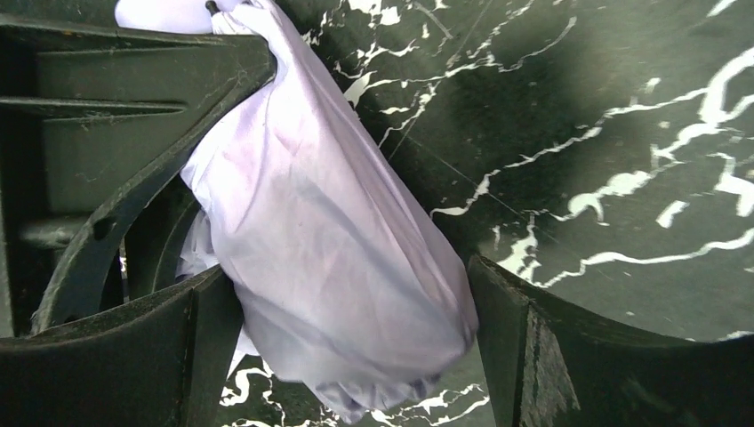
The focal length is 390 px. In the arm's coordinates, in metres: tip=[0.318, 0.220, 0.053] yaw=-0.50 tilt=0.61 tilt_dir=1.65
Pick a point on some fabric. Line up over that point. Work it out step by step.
Fabric: at (339, 260)
Where the gripper would land: (357, 263)
Offset right in the picture ≈ 0.007 m, after correcting for the viewing angle (in raw pixels, the point is left of the landing spot)
Offset up in the picture ≈ 0.016 m
Picture right, in the arm's axes = (cos(yaw), sin(yaw)) = (cos(-0.50), sin(-0.50)) = (0.878, -0.479)
Picture up, in the arm's axes = (-sin(yaw), cos(yaw)) = (0.479, 0.878)
Move = offset right × picture right + offset up × picture up = 0.007 × (0.878, -0.479) + 0.016 × (0.479, 0.878) = (0.014, 0.011) m
Target = tip + move = (0.318, 0.220) + (0.014, 0.011) = (0.332, 0.231) m
Distance to move = √(0.014² + 0.011²) = 0.018 m
Lined up already (within 0.02 m)? 0.018 < 0.02, so yes
